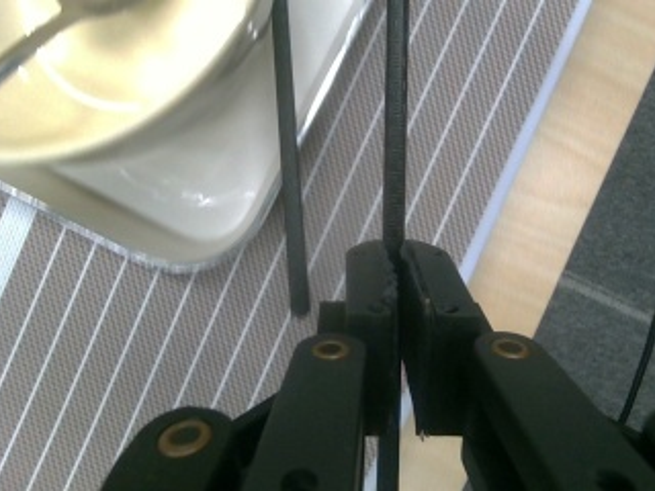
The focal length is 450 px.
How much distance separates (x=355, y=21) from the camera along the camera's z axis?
0.537 feet

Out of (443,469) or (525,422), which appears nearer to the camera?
(525,422)

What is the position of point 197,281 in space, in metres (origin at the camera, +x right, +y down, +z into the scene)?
(-0.048, 0.013, 0.170)

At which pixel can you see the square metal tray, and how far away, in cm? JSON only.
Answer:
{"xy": [195, 240], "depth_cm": 16.9}

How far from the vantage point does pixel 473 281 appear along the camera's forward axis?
0.593 feet

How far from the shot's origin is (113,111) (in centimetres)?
15.3

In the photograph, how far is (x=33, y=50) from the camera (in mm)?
124

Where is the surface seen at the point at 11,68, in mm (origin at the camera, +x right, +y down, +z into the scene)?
(-81, -45, 118)

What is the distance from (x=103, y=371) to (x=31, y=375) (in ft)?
0.089

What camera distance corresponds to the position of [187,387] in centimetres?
17.1

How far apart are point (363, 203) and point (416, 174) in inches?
0.90

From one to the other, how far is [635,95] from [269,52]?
0.494 feet

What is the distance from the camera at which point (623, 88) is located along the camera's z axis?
177 millimetres

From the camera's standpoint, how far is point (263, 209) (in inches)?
6.61

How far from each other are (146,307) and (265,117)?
84 millimetres

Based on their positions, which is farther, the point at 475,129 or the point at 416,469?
the point at 416,469

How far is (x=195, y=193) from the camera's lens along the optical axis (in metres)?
0.168
